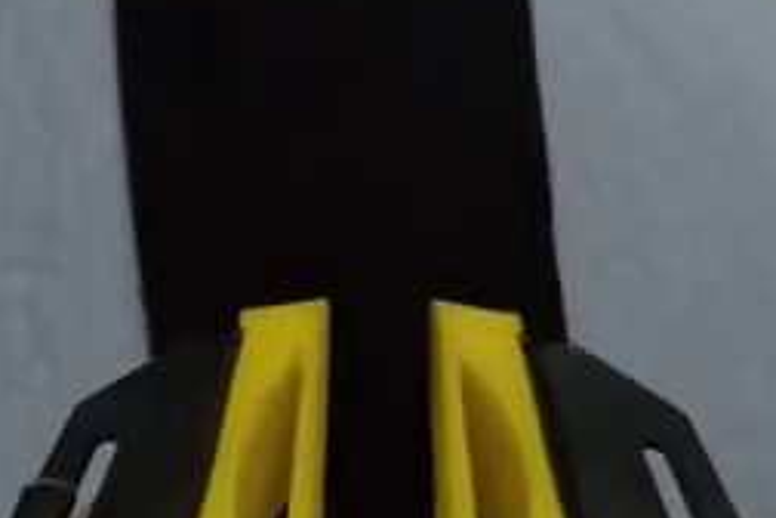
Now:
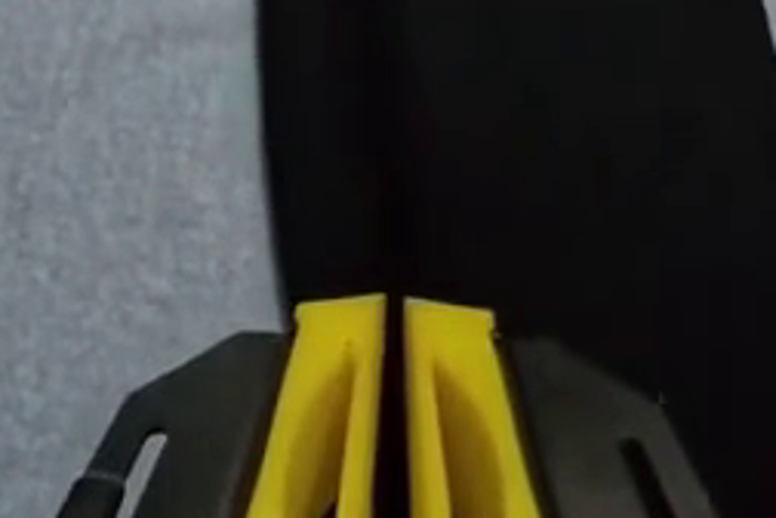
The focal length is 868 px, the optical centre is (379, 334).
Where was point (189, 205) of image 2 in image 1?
out of view
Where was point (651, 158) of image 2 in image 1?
out of view
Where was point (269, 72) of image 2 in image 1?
out of view
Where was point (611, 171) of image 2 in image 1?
out of view
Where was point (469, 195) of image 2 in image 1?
out of view
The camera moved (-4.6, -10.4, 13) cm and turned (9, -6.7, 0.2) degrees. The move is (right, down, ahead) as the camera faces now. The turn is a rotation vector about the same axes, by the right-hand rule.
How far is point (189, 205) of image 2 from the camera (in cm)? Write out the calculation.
Same point in image 1: out of view, so can't triangulate
Estimated depth ≈ 23.9 cm
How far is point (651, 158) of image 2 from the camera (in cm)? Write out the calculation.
Same point in image 1: out of view, so can't triangulate
Estimated depth ≈ 29.4 cm
